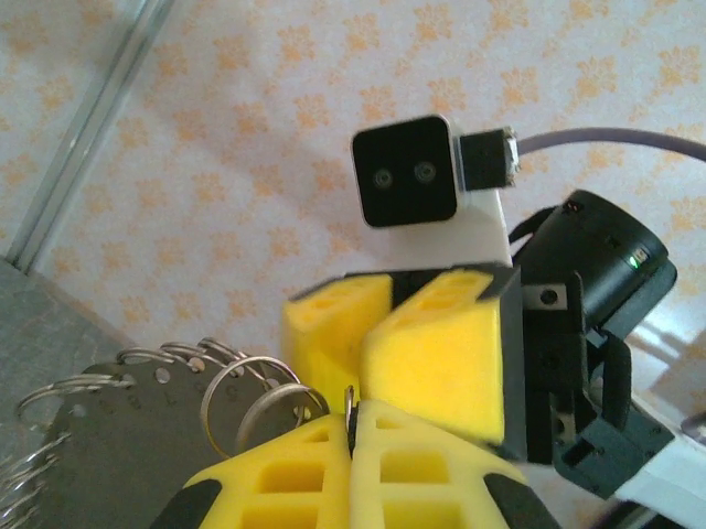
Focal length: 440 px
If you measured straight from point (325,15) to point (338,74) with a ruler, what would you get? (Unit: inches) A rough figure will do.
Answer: 3 inches
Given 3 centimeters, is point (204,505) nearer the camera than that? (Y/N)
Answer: N
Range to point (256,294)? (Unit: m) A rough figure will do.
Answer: 0.69 meters
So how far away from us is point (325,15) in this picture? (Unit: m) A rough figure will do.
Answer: 0.59 meters
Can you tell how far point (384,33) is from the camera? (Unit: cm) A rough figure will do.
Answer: 58 centimeters
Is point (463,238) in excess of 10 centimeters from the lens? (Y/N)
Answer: Y
